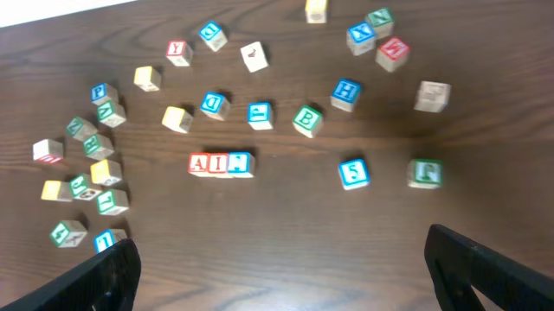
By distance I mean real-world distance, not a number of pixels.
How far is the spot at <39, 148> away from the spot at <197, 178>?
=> 294 mm
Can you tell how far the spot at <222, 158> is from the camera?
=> 397 mm
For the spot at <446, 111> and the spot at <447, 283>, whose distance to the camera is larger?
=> the spot at <446, 111>
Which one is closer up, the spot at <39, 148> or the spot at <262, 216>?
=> the spot at <262, 216>
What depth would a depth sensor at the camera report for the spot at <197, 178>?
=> 430 mm
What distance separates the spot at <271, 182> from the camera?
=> 403 mm
